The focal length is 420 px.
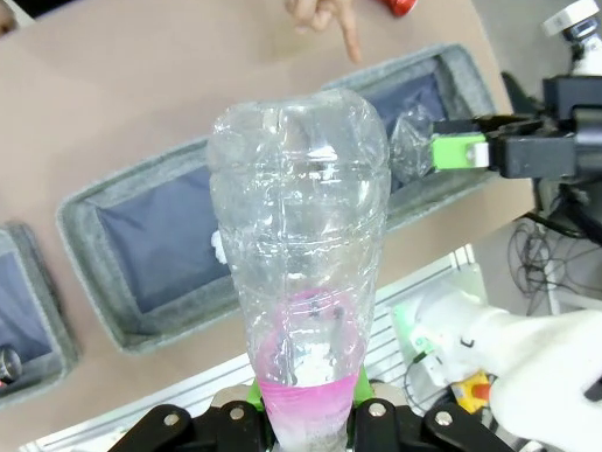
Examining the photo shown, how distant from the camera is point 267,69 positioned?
0.60 meters

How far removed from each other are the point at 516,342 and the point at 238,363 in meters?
0.49

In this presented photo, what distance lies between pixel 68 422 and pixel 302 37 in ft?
2.30

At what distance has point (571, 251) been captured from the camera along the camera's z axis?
195.9cm

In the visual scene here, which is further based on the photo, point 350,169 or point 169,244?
point 169,244

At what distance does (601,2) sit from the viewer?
6.776 ft

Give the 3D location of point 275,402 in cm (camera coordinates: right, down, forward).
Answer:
(-0.6, 4.6, 10.5)

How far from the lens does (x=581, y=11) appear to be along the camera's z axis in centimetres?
23.7

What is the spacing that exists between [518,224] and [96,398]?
74.55 inches

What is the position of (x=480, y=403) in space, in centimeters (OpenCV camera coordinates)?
(40.1, 38.7, 82.3)

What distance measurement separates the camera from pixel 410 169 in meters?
0.64

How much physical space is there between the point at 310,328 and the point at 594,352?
1.878ft

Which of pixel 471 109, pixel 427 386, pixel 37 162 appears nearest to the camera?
pixel 37 162

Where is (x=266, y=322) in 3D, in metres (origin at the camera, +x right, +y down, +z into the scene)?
(-0.008, 0.023, 0.100)

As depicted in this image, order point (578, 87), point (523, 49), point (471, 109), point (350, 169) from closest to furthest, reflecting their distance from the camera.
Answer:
1. point (350, 169)
2. point (578, 87)
3. point (471, 109)
4. point (523, 49)

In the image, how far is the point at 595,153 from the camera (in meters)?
0.25

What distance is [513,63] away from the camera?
181.8 cm

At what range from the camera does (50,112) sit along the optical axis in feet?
1.69

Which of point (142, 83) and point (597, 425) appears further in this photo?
point (142, 83)

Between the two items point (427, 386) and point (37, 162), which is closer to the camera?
point (37, 162)

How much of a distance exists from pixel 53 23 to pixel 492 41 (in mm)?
1910

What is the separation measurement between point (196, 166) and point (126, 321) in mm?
237

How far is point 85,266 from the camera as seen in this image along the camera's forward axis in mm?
497
